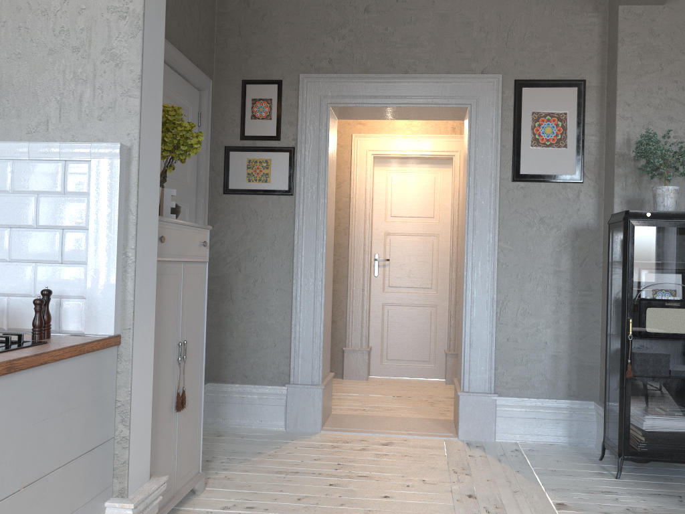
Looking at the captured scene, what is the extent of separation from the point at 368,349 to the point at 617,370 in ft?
9.18

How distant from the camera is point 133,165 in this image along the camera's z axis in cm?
207

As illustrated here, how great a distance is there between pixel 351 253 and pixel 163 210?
130 inches

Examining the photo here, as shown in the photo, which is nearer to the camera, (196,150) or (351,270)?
(196,150)

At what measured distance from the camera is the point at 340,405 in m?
4.68

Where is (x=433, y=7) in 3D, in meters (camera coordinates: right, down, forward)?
(0.44, -1.67, 3.97)

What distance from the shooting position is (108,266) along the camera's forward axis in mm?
2033

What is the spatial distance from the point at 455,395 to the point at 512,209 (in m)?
1.35

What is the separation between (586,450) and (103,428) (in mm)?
2906

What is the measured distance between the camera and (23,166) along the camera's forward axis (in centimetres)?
206

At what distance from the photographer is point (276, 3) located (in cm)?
406

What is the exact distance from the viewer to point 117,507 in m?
2.02

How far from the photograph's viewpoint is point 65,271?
6.70ft

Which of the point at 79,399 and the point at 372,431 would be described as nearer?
the point at 79,399

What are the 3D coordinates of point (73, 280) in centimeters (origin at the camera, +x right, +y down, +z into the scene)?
(-101, 8, 204)

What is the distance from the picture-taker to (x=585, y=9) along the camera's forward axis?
3882mm

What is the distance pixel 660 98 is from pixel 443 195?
252 cm

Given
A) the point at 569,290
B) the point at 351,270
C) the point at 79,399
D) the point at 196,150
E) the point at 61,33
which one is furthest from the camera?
the point at 351,270

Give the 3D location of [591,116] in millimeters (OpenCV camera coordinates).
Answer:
(1456, -915, 3869)

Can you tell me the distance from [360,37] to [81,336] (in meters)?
2.83

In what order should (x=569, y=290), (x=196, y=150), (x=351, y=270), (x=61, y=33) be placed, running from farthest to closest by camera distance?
(x=351, y=270), (x=569, y=290), (x=196, y=150), (x=61, y=33)

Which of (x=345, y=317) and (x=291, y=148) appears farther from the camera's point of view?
(x=345, y=317)

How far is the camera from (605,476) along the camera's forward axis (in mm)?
3248
